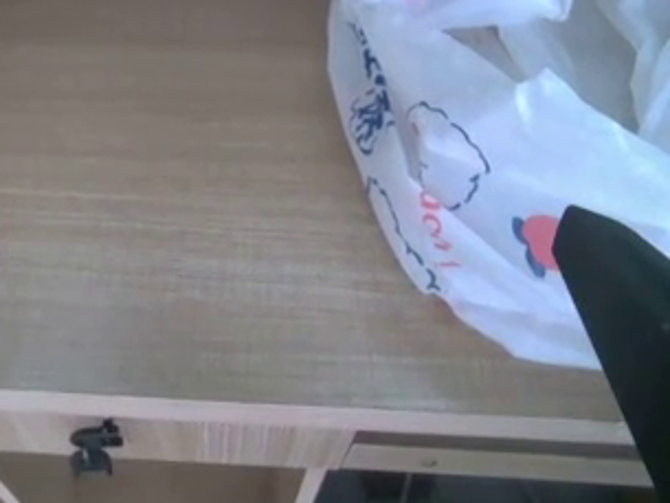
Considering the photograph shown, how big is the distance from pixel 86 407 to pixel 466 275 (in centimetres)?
20.0

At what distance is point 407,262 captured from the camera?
405 mm

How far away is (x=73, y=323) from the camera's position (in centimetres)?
36.6

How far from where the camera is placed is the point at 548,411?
1.256 ft

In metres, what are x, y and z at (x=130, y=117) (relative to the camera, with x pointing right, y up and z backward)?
(-0.131, 0.086, -0.455)

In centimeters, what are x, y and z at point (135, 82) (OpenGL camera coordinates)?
(-13.4, 11.3, -47.4)

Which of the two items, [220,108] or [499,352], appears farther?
[220,108]

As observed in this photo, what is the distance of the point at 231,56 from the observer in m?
0.501

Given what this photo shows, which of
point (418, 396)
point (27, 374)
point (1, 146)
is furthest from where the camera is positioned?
point (1, 146)

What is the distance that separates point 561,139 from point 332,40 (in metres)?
0.205

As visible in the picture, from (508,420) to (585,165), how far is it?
0.446 ft

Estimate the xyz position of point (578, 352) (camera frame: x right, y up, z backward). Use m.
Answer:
(0.115, -0.050, -0.378)

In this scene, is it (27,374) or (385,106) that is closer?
(27,374)

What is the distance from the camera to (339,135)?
47.3cm

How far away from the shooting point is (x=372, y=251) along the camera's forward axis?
0.423m

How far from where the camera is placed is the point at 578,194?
0.321 meters

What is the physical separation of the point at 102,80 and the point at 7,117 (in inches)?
2.68

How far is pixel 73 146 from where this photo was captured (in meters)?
0.434

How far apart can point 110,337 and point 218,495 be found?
23.19 inches

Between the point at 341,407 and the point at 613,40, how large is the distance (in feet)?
1.048

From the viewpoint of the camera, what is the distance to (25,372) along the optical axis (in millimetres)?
345

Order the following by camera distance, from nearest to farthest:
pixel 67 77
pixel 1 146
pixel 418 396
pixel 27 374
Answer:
pixel 27 374 < pixel 418 396 < pixel 1 146 < pixel 67 77
